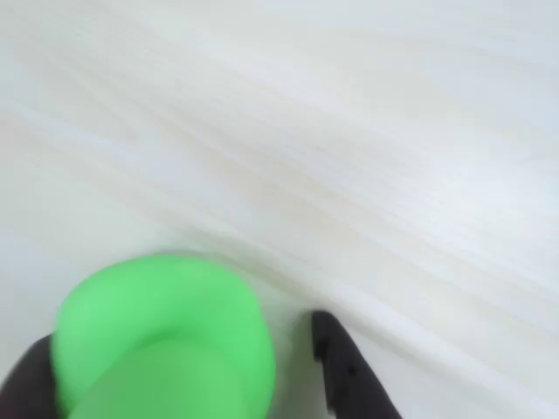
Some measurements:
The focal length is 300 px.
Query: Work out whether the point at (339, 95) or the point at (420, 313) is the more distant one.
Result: the point at (339, 95)
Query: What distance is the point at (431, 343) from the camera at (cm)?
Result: 11.9 centimeters
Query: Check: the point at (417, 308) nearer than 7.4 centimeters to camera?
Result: no
